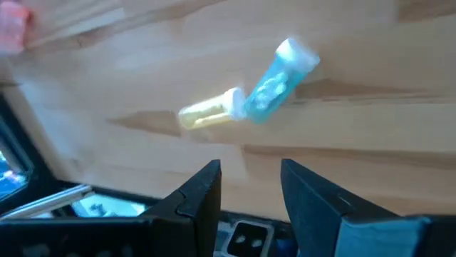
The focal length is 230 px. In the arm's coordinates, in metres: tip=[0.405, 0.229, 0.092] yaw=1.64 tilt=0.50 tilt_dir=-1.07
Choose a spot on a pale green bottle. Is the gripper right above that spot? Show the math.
Pale green bottle: pixel (278, 78)
Spot straight below the gripper: (299, 95)
Gap right in the picture ≈ -0.015 m
Gap up in the picture ≈ 0.016 m
Picture right, in the arm's axes = (cos(yaw), sin(yaw)) = (cos(1.64), sin(1.64)) = (-0.069, 0.998)
Picture up, in the arm's axes = (-sin(yaw), cos(yaw)) = (-0.998, -0.069)
Move = gap right × picture right + gap up × picture up = -0.015 × (-0.069, 0.998) + 0.016 × (-0.998, -0.069) = (-0.015, -0.016) m
Target = tip + move = (0.405, 0.229) + (-0.015, -0.016) = (0.390, 0.213) m
Length of the move = √((-0.015)² + (-0.016)²) = 0.022 m
Lined up (within 0.02 m)? 0.022 ≥ 0.02, so no
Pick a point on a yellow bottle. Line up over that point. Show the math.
Yellow bottle: pixel (209, 109)
Spot straight below the gripper: (299, 95)
Gap right in the picture ≈ -0.078 m
Gap up in the picture ≈ -0.026 m
Picture right, in the arm's axes = (cos(yaw), sin(yaw)) = (cos(1.64), sin(1.64)) = (-0.069, 0.998)
Picture up, in the arm's axes = (-sin(yaw), cos(yaw)) = (-0.998, -0.069)
Move = gap right × picture right + gap up × picture up = -0.078 × (-0.069, 0.998) + (-0.026) × (-0.998, -0.069) = (0.031, -0.076) m
Target = tip + move = (0.405, 0.229) + (0.031, -0.076) = (0.436, 0.153) m
Length of the move = √(0.031² + (-0.076)²) = 0.082 m
Lined up already (within 0.02 m)? 0.082 ≥ 0.02, so no
